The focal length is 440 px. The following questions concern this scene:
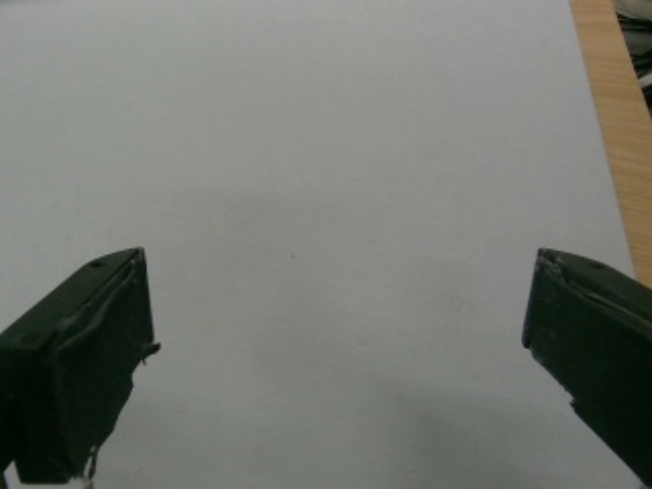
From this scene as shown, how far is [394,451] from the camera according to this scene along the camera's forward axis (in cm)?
12.3

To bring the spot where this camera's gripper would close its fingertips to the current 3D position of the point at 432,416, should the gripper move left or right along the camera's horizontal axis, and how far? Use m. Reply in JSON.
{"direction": "right", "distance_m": 0.029}

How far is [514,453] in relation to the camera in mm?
124

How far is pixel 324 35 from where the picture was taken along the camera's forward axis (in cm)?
24.2

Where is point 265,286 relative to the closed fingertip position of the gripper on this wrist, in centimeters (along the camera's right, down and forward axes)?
(-2.2, 0.8, 3.8)

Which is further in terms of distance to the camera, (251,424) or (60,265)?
(60,265)

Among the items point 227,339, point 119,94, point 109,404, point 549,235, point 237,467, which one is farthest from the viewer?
point 119,94

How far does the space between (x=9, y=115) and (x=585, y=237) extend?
252mm

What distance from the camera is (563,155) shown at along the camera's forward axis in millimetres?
193

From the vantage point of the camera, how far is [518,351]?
0.141 metres

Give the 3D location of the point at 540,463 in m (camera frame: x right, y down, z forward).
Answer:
(0.058, 0.059, 0.123)

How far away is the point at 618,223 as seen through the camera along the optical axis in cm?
17.3

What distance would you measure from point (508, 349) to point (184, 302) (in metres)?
0.105

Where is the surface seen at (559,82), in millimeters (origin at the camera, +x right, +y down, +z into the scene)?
(113, -79, 222)

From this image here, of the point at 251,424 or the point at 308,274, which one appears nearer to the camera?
the point at 251,424

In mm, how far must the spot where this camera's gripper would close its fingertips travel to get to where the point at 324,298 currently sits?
38

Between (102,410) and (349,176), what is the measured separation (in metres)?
0.132

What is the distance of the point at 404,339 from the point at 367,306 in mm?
16

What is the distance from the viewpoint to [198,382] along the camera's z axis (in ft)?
0.429

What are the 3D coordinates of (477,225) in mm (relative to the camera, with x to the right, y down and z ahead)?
(56, -7, 169)

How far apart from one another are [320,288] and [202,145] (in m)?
0.086

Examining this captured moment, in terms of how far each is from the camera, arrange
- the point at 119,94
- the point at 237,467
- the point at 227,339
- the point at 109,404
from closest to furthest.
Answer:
the point at 109,404, the point at 237,467, the point at 227,339, the point at 119,94

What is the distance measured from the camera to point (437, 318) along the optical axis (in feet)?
0.480

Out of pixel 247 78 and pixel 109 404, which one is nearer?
pixel 109 404

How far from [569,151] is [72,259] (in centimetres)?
20.4

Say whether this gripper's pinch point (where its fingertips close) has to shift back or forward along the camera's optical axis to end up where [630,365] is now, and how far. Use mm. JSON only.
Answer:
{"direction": "back", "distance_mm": 41}

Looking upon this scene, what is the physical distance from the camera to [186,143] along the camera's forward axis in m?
0.189
